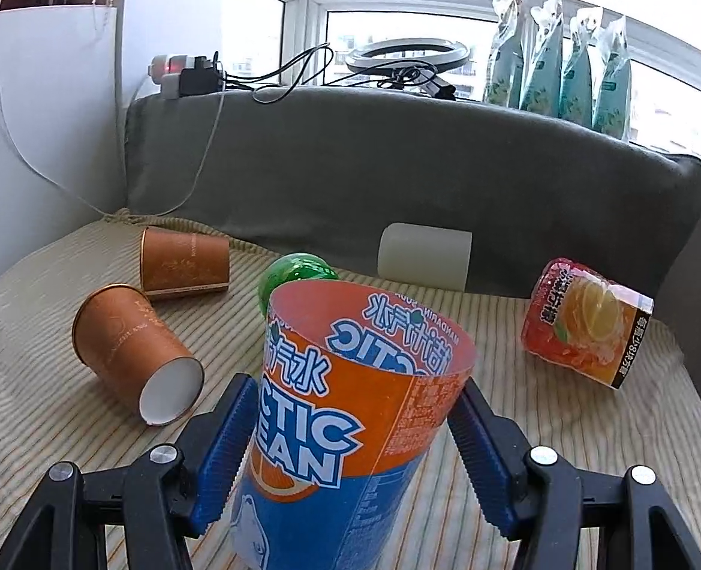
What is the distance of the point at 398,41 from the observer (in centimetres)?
70.2

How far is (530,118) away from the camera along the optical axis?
33.1 cm

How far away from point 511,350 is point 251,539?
257 mm

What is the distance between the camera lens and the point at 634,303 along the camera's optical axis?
211mm

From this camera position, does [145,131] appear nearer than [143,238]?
No

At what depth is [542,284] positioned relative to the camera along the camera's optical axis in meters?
0.251

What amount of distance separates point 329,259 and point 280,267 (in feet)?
0.587

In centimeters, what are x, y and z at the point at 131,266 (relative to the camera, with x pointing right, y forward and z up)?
(-25.9, 38.3, 2.3)

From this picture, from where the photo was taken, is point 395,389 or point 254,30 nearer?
point 395,389

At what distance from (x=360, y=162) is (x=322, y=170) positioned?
0.156ft

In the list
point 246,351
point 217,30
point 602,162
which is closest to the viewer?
point 246,351

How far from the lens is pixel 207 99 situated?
1.437 feet

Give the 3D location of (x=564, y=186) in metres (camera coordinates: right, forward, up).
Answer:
(0.231, 0.341, 0.106)

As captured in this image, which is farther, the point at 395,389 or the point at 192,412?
the point at 192,412

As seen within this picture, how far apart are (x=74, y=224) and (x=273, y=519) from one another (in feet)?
2.043

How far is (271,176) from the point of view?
1.455ft

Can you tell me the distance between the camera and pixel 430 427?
9.1cm

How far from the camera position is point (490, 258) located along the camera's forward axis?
39.8 centimetres

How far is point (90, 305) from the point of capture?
202mm

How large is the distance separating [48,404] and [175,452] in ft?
0.726

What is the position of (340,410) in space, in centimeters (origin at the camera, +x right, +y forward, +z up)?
(-0.2, 8.2, -2.9)

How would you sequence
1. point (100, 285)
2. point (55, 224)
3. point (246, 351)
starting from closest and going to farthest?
point (246, 351), point (100, 285), point (55, 224)

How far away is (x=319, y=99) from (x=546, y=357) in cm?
35.5
